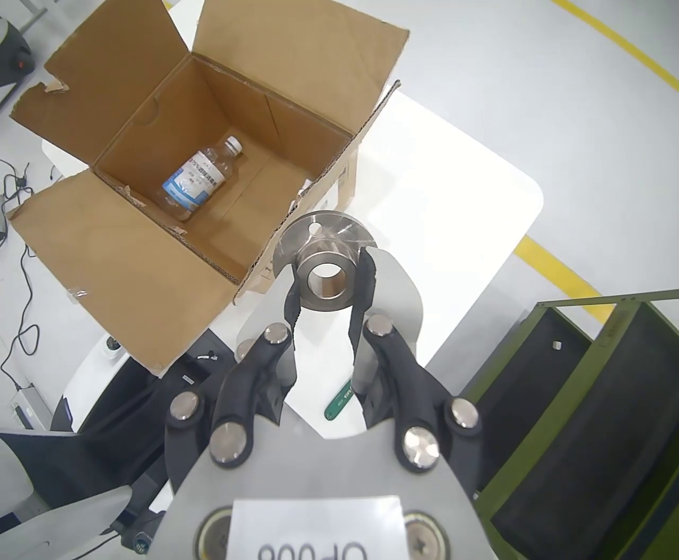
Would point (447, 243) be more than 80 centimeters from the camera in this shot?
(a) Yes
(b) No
b
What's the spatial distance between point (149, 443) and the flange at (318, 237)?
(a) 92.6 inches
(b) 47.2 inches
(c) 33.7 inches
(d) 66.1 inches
c
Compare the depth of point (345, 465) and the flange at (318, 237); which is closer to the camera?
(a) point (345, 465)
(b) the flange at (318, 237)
a
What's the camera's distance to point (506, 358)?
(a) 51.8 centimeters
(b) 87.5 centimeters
b
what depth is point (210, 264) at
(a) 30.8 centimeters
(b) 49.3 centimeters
a
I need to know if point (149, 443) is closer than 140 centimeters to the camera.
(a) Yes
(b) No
a
